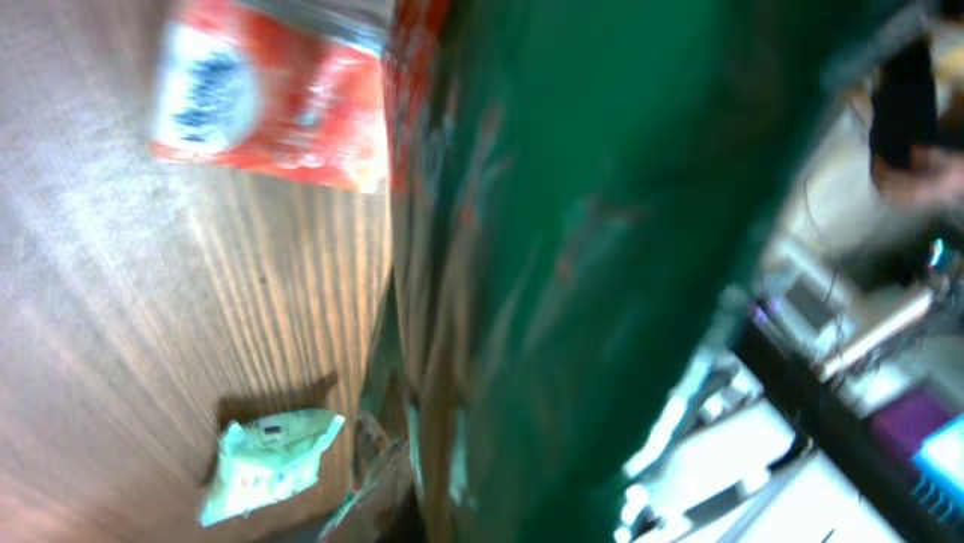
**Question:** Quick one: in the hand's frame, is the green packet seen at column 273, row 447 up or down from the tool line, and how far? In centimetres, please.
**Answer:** down 15.5 centimetres

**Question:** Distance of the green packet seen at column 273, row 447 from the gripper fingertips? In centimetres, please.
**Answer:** about 25.5 centimetres

